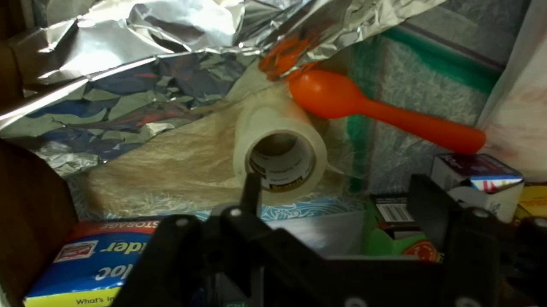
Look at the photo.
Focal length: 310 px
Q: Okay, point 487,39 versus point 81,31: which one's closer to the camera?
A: Point 81,31
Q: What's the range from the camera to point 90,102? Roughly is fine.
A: 179mm
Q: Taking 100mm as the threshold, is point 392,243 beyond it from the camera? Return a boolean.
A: True
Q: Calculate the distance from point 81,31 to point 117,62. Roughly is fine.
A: 25mm
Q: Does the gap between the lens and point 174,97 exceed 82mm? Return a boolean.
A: True
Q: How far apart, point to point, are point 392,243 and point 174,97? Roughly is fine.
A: 170mm
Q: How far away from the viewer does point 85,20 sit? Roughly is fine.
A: 184mm
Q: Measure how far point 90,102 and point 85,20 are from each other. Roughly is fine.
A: 50mm
